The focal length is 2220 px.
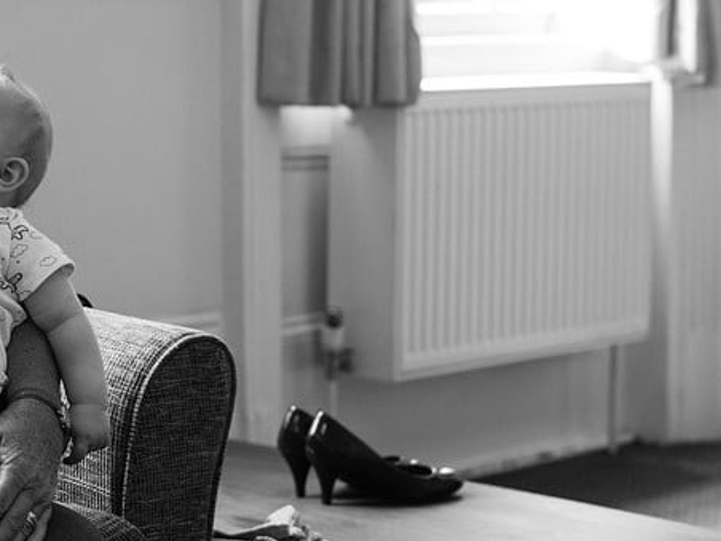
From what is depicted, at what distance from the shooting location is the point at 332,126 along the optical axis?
4387 millimetres

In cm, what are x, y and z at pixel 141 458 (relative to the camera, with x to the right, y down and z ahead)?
(-23, 20, 237)

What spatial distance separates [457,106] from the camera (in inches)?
175

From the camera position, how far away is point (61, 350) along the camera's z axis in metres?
2.30

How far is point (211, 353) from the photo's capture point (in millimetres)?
2431

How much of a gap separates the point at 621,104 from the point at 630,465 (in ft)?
2.57

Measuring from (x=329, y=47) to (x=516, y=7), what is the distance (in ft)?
3.25

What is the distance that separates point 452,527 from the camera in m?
2.99

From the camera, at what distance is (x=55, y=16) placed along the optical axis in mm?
3829

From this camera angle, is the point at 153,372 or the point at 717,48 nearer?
the point at 153,372

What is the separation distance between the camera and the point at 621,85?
4841 mm

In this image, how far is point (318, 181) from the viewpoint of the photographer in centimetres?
441

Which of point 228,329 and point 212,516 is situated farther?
point 228,329

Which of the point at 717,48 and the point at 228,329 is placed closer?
the point at 228,329

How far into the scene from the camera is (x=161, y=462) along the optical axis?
2.39 metres

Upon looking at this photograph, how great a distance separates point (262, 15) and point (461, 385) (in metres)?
1.04

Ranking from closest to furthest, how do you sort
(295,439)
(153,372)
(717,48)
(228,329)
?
(153,372) → (295,439) → (228,329) → (717,48)

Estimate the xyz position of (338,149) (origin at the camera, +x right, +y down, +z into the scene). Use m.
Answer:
(-0.04, -0.24, 4.37)

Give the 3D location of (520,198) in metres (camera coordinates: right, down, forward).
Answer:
(0.33, -0.15, 4.62)

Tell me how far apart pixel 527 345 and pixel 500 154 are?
16.5 inches

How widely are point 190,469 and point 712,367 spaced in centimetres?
294

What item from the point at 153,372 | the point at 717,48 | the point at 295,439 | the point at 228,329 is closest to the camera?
the point at 153,372

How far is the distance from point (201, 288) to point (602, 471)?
113 centimetres
